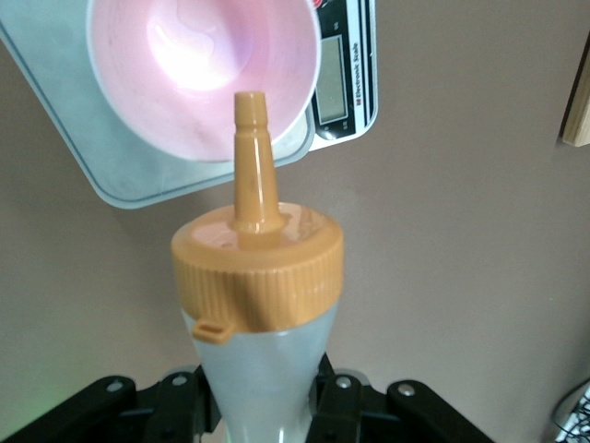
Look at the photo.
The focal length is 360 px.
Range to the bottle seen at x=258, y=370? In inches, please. 4.0
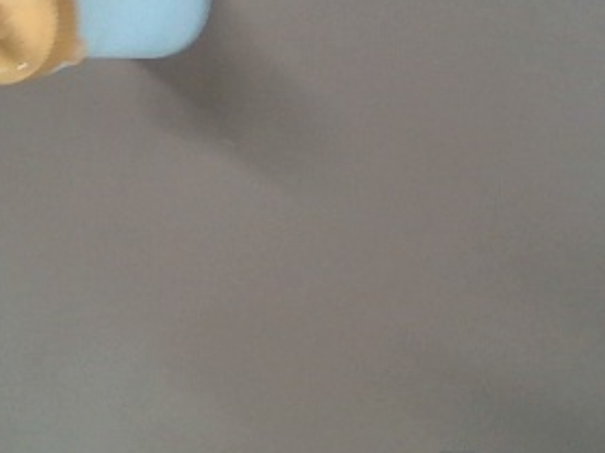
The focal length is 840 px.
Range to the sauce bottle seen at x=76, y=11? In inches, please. 12.6
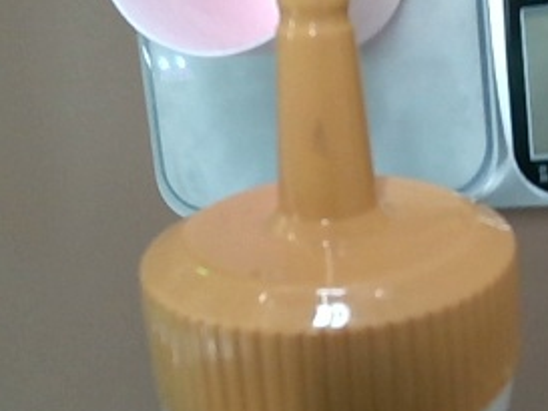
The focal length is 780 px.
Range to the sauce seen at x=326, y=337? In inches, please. 3.3
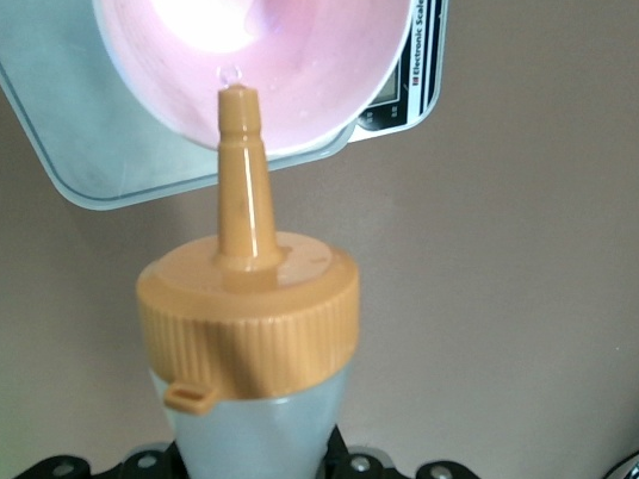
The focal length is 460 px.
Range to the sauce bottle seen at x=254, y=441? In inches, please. 3.9
